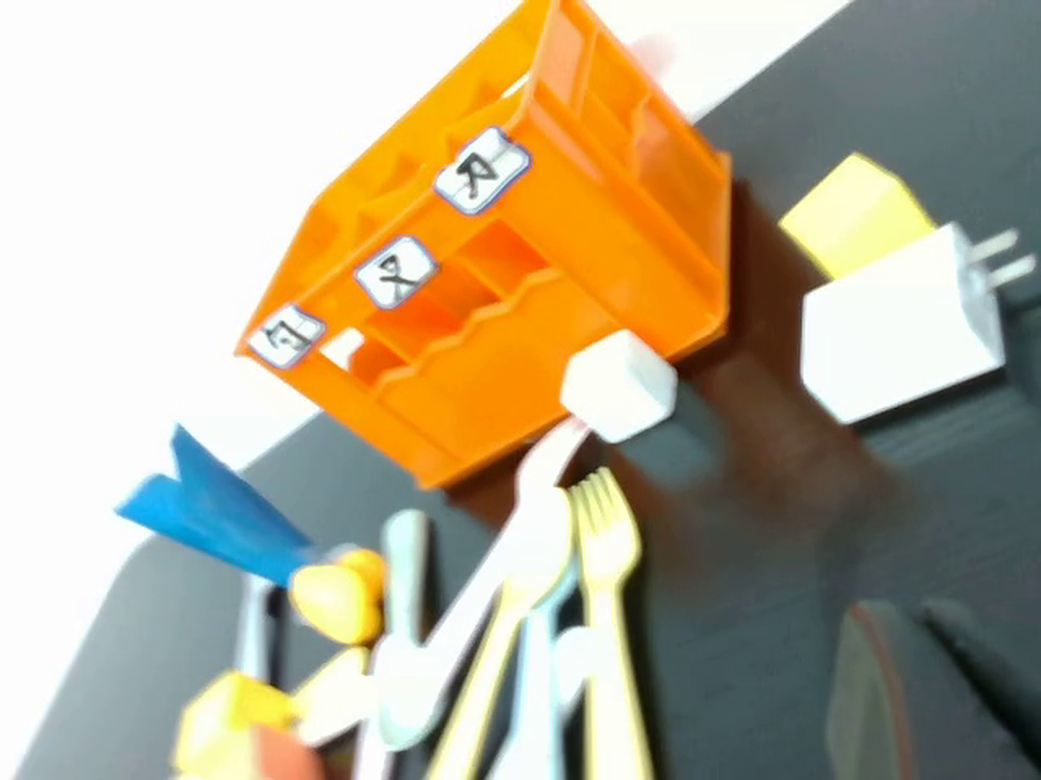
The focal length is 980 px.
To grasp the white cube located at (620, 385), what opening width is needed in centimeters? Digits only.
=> 4.7
